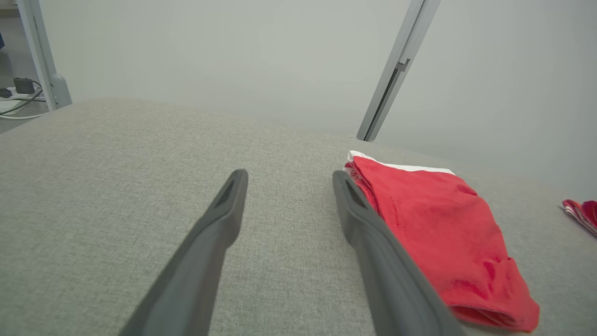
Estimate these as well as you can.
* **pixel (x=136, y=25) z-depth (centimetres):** 60.7
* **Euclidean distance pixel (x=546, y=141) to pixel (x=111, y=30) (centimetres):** 139.9
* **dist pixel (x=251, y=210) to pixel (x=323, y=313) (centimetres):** 10.8
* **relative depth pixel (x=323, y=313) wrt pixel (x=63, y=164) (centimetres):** -6.6
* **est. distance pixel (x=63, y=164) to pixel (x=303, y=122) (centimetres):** 58.4
